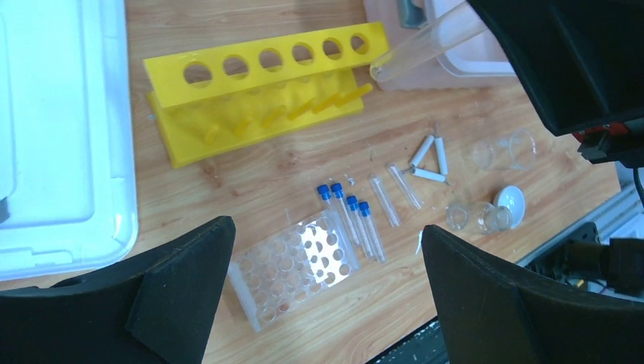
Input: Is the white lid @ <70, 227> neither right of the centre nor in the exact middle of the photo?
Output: yes
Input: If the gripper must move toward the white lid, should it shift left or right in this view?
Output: left
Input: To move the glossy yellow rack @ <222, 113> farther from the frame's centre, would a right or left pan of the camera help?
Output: right
